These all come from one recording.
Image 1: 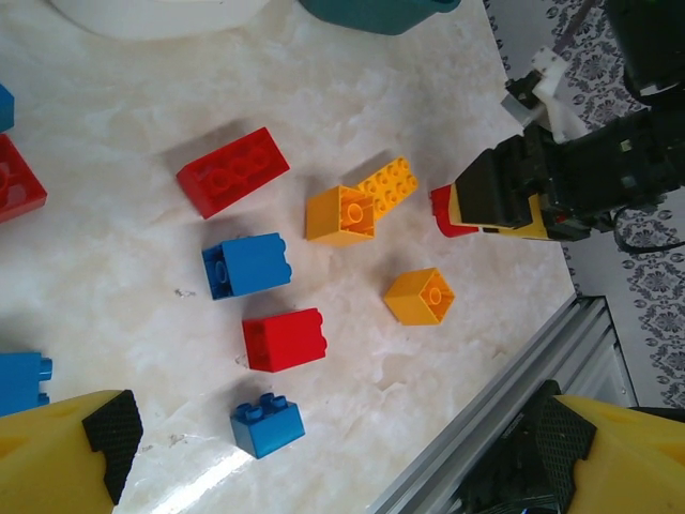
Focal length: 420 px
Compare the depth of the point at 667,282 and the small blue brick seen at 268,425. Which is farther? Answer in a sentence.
The point at 667,282 is farther.
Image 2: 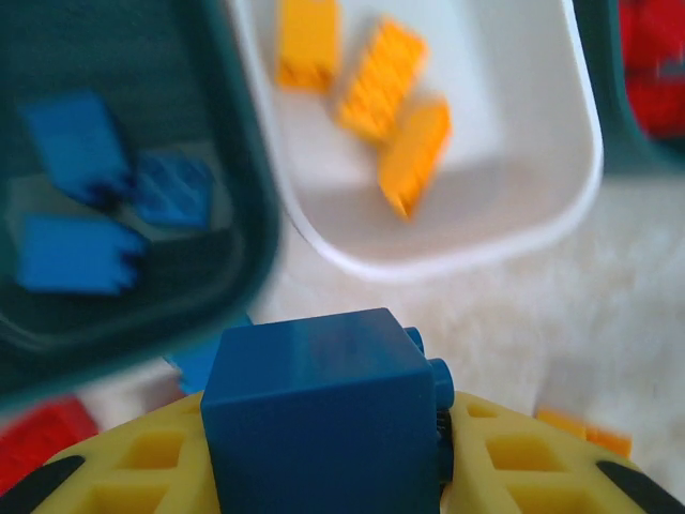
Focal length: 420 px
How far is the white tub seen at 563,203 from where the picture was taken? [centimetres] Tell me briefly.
20.6 cm from the camera.
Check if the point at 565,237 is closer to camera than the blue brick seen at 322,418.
Nope
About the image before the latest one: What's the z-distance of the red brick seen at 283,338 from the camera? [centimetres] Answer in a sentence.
Its depth is about 24.7 cm.
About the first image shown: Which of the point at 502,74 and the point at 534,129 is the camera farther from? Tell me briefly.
Looks like the point at 502,74.
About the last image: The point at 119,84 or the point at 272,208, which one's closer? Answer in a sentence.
The nearer one is the point at 272,208.
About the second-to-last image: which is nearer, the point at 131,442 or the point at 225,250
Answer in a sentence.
The point at 131,442 is nearer the lens.
